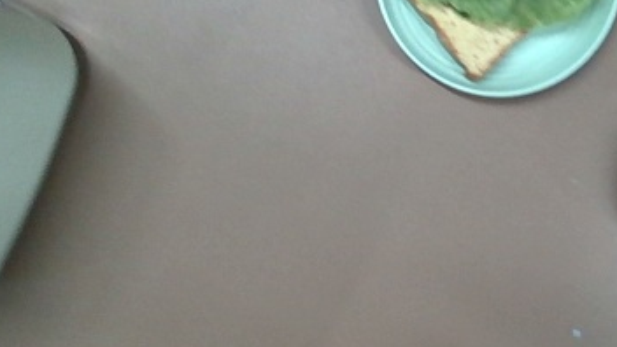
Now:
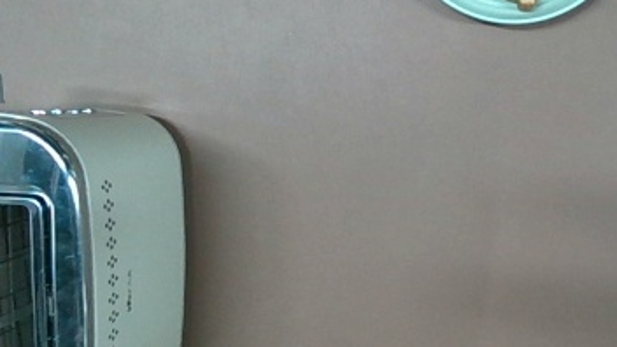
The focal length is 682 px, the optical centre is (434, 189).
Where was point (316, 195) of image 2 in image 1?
[199, 174]
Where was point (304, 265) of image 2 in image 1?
[158, 238]
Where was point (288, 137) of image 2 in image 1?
[194, 107]
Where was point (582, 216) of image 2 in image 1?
[450, 295]
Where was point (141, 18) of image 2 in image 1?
out of view
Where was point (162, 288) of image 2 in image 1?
out of view
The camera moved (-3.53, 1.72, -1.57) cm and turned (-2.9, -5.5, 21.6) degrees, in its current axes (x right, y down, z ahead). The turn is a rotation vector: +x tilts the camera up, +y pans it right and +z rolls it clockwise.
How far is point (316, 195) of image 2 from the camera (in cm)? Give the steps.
Match in image 1: (199, 174)
Lens distortion: small
Without the rotation = (199, 174) rotated by (2.9, 5.5, -21.6) degrees = (273, 214)
Disparity in x = 273 - 316 = -43 px
Pixels from centre = 273 - 434 = -161 px
Depth = (focal length × move right - pixels from centre × move ahead) / disparity = (682 × (-3.53) - (-161) × (-1.57)) / (-43) = (-2407.46 - 252.77) / (-43) = -2660.23 / (-43) = 61.9 cm
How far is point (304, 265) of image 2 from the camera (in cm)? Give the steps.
Match in image 1: (158, 238)
Lens distortion: small
Without the rotation = (158, 238) rotated by (2.9, 5.5, -21.6) degrees = (261, 286)
Disparity in x = 261 - 304 = -43 px
Pixels from centre = 261 - 434 = -173 px
Depth = (focal length × move right - pixels from centre × move ahead) / disparity = (682 × (-3.53) - (-173) × (-1.57)) / (-43) = (-2407.46 - 271.61) / (-43) = -2679.07 / (-43) = 62.3 cm
